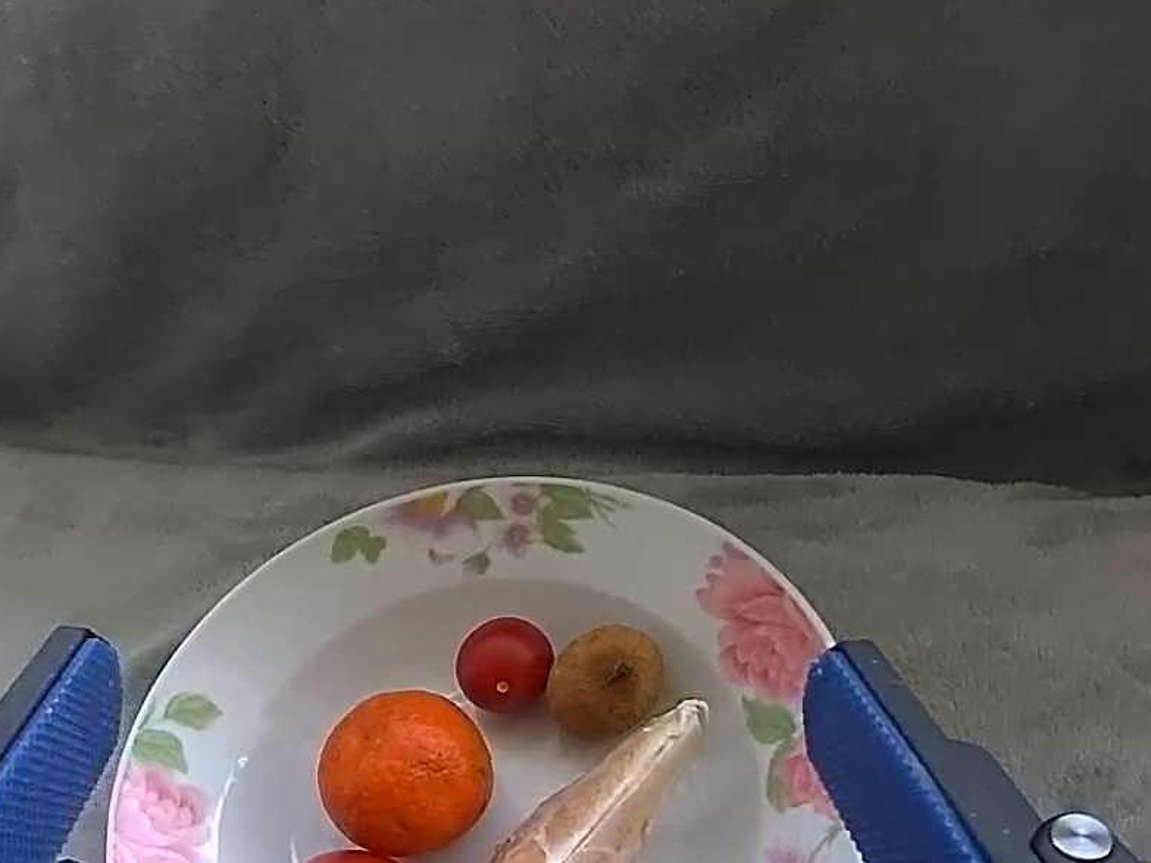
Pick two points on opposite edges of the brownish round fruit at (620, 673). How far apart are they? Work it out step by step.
True size: about 3.1 cm
Edge pixels: (550, 717), (661, 648)
Apparent size = sqrt((661 - 550)^2 + (717 - 648)^2) = 131 px
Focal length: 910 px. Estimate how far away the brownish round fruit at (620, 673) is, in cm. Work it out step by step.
Depth = focal length * true size / apparent size = 910 * 3.1 / 131 = 21.5 cm
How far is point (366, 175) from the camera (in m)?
0.26
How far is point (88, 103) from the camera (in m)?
0.27
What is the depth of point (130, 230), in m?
0.30
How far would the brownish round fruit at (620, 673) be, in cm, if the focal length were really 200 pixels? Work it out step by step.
Depth = focal length * true size / apparent size = 200 * 3.1 / 131 = 4.7 cm
